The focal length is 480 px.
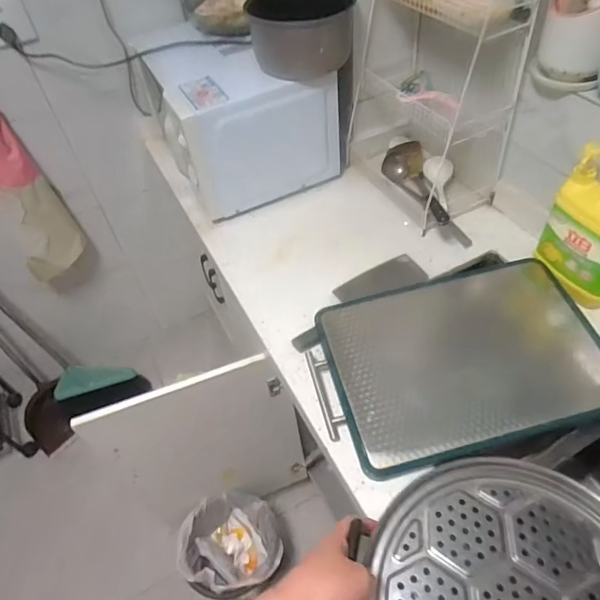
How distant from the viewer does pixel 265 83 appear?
934 mm

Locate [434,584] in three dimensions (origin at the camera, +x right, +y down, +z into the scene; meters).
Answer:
(0.126, 0.267, 0.451)

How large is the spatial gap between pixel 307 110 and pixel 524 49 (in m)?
0.40

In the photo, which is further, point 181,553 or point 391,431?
point 181,553

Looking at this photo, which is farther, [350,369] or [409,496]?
[350,369]

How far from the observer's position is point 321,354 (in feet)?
2.63

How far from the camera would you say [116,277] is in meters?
1.54

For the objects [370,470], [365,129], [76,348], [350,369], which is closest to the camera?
[370,470]

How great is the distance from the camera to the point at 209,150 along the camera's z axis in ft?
3.06

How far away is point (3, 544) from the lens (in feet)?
4.66

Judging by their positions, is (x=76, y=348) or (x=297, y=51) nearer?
(x=297, y=51)

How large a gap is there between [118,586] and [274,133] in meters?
1.22

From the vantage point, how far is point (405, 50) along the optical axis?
1.02 m

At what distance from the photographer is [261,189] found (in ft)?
3.45

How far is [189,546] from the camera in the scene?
1.15 meters

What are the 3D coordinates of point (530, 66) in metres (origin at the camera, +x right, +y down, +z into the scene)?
(0.395, -0.399, 0.823)

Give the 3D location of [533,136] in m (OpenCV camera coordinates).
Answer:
(0.426, -0.299, 0.879)

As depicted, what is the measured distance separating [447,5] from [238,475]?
1.13m

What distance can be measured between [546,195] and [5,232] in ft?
4.08

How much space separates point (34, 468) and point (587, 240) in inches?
63.81

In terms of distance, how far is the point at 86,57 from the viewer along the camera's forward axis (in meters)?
1.16

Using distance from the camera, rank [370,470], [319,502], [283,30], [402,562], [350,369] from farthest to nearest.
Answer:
1. [319,502]
2. [283,30]
3. [350,369]
4. [370,470]
5. [402,562]

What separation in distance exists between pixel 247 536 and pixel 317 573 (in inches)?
38.26
